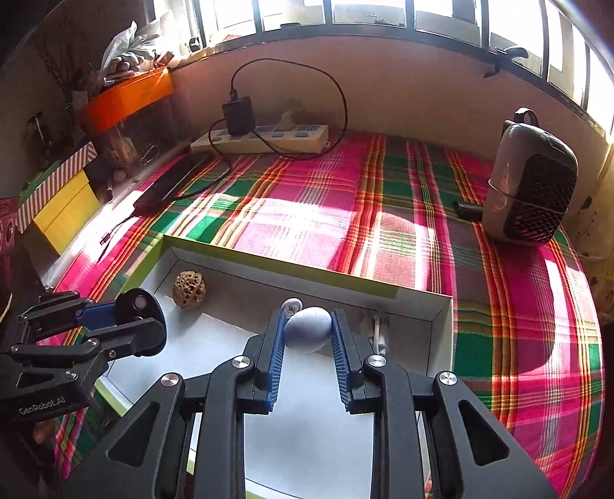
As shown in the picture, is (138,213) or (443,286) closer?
(443,286)

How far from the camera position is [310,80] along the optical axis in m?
0.349

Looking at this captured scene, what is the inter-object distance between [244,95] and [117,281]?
425 millimetres

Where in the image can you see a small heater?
[531, 195]

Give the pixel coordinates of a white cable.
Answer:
(379, 332)

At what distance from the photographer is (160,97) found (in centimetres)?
35.6

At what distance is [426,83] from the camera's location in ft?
0.922

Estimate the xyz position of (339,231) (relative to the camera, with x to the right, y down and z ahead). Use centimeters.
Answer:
(3.3, -2.5, 22.5)

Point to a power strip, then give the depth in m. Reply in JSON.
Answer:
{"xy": [265, 139], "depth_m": 0.343}

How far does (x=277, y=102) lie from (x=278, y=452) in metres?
0.522

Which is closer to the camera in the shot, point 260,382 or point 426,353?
point 260,382

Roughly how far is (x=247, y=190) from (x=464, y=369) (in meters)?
0.296

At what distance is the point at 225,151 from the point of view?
1.225ft

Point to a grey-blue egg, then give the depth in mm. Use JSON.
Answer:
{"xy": [307, 329], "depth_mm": 105}

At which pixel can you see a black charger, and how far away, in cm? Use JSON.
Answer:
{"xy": [238, 114], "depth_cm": 34.4}

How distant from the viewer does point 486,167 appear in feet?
1.009

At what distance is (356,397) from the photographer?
6.6 cm

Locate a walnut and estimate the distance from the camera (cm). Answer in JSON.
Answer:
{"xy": [188, 288], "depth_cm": 16.4}

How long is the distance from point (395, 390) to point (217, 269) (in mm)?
177

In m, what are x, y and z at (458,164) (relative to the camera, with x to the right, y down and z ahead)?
(0.257, -0.155, 0.312)

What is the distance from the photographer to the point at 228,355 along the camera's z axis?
0.501 feet

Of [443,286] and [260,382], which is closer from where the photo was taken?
[260,382]

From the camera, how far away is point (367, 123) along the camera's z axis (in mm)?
385
